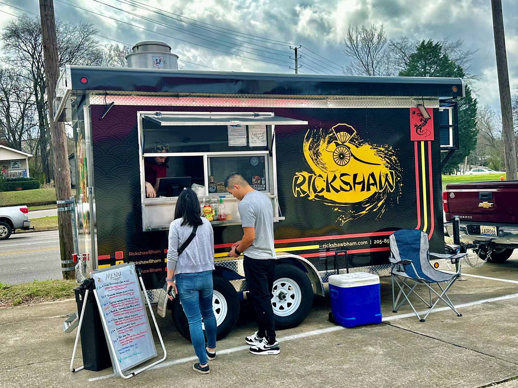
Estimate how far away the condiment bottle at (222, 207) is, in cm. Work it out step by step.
Edge pixels: (221, 197), (222, 220)
True size ≈ 26.0 cm
Apparent size = √((222 - 221)² + (220 - 197)²) = 23 px
Focal length ≈ 500 px
Distance = focal length · true size / apparent size = 500 · 26.0 / 23 = 565.2 cm
